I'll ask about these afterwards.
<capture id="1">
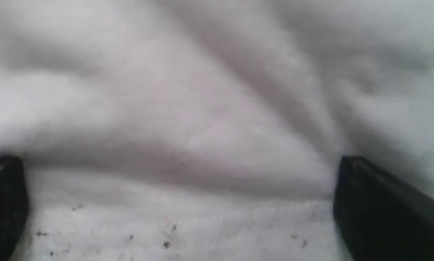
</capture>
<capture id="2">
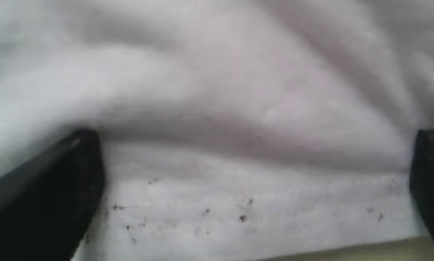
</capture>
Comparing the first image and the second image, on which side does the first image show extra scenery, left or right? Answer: right
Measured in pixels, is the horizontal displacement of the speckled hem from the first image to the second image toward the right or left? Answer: right
